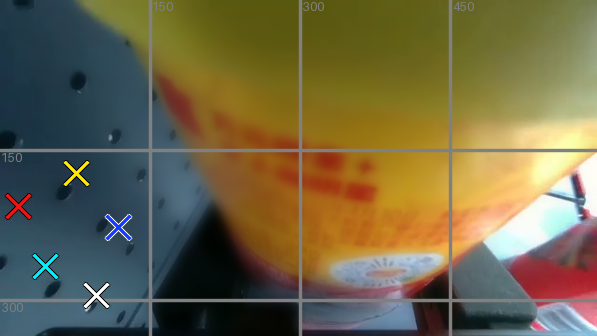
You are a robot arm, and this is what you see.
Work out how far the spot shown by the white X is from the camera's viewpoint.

12.3 centimetres

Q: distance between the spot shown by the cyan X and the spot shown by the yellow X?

3.2 centimetres

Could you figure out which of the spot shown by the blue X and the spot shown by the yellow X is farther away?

the spot shown by the blue X

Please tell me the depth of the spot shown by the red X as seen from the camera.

8.7 centimetres

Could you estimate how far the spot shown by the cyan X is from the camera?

9.9 centimetres

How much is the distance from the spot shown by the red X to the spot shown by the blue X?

4.2 centimetres

